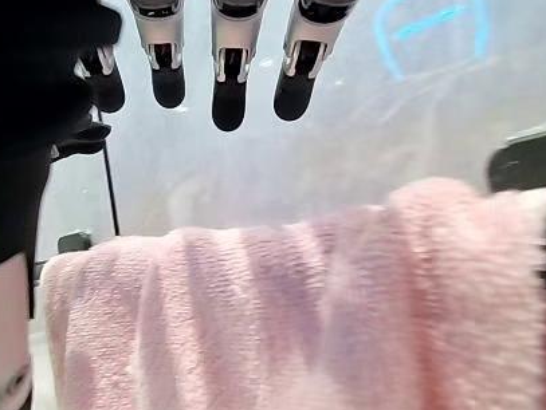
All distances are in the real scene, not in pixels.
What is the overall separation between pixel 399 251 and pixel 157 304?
8.9 centimetres

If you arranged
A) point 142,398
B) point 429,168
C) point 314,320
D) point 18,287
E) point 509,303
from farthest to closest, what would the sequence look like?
1. point 429,168
2. point 142,398
3. point 314,320
4. point 509,303
5. point 18,287

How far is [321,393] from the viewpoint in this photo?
128mm

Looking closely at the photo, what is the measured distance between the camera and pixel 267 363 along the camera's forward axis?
0.472 feet

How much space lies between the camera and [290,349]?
0.459ft

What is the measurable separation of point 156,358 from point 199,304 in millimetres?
27

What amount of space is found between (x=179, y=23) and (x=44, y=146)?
0.395 feet

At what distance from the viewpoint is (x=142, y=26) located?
15.9 centimetres

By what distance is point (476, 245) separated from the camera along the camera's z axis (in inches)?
4.34

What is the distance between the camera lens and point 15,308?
2.43 inches

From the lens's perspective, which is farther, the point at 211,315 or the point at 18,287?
the point at 211,315

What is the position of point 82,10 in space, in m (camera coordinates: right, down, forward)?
(-0.025, -0.026, 0.053)

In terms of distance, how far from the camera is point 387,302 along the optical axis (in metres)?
0.12

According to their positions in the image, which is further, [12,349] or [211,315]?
[211,315]

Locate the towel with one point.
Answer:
(325,330)

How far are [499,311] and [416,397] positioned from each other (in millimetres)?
29

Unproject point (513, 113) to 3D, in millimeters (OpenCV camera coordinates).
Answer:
(81, -32, 165)

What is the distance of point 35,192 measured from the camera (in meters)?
0.06
